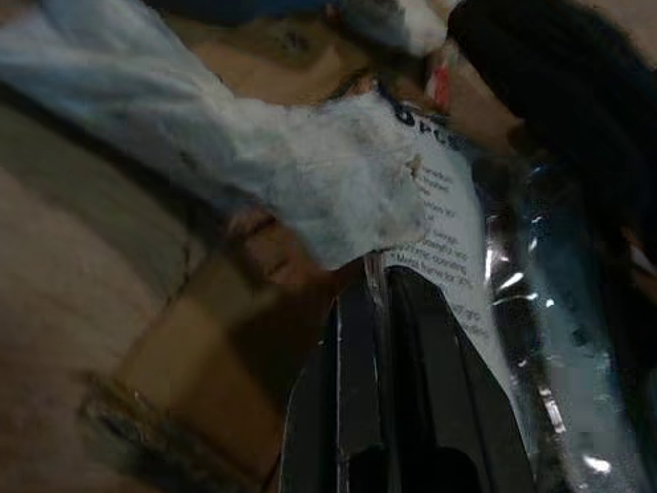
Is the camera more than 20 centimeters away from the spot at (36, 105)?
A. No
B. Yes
A. No

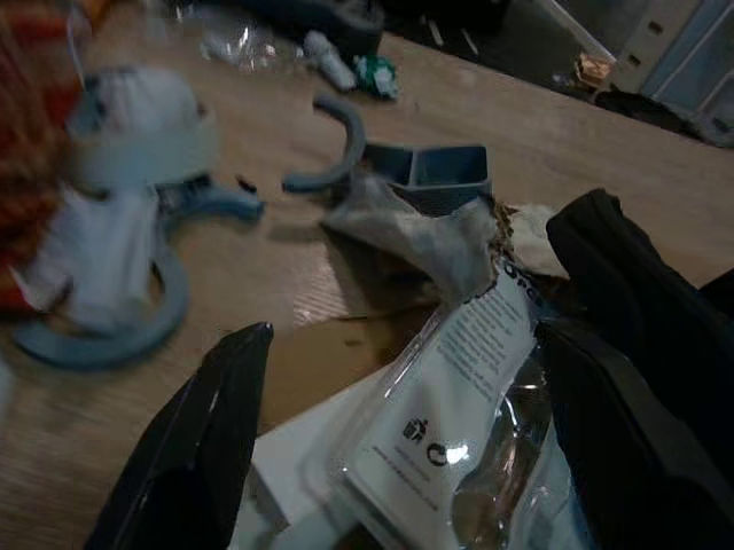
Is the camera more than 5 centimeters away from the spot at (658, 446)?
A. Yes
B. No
A. Yes

